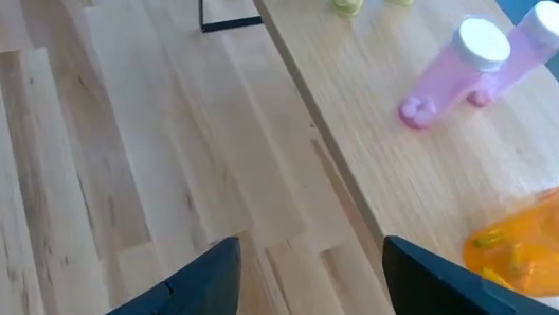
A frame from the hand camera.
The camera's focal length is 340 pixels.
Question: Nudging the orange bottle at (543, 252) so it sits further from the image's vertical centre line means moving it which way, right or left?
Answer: right

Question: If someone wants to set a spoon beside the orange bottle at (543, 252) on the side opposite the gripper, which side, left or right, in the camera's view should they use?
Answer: right

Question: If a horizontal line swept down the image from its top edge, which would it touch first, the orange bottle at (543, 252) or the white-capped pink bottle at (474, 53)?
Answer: the white-capped pink bottle

